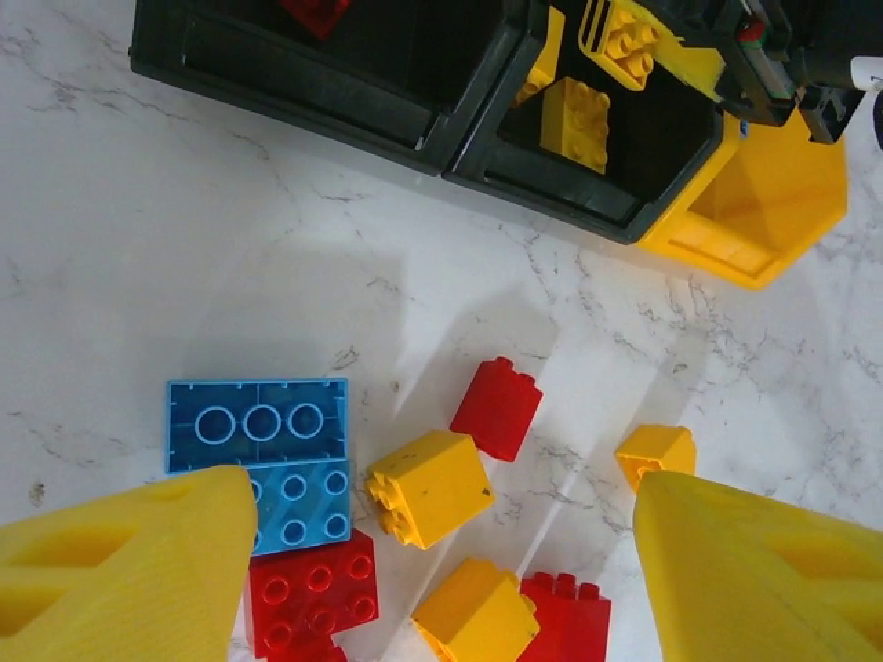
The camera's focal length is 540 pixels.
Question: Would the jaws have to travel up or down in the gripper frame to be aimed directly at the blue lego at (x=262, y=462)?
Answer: Down.

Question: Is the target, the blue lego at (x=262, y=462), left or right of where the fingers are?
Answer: Left.

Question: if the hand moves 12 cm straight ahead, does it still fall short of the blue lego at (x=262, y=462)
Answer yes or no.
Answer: No.

